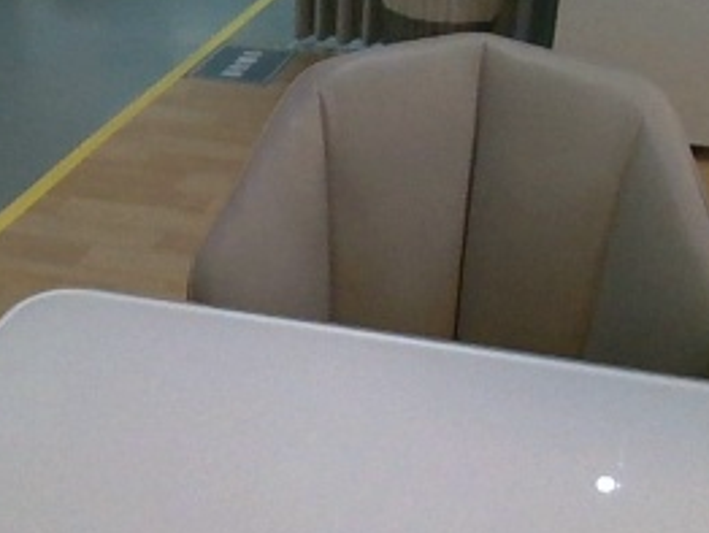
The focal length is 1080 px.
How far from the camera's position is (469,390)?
2.710 feet

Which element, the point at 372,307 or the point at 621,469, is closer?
the point at 621,469

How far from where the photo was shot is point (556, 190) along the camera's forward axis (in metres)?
0.908

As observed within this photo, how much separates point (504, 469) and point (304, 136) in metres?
0.348

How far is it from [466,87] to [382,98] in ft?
0.229

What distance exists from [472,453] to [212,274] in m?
0.315

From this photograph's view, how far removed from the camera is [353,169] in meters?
0.934

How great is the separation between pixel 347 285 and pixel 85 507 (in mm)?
364

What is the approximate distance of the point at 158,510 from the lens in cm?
67.5

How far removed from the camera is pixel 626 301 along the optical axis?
35.92 inches

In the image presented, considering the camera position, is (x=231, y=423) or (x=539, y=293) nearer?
(x=231, y=423)

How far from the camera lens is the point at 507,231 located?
92.7cm

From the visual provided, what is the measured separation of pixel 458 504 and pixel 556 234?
30.5 cm

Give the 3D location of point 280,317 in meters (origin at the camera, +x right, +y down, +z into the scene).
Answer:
(-0.066, 0.046, 0.954)

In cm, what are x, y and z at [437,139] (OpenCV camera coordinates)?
(6.9, -10.5, 92.1)

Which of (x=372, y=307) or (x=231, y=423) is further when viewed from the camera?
(x=372, y=307)

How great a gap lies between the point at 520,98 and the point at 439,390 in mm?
255

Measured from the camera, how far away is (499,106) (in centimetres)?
91.0

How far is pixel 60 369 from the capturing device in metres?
0.819

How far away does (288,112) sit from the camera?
937 mm

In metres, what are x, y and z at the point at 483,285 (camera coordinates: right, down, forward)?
(0.112, 0.018, 0.951)
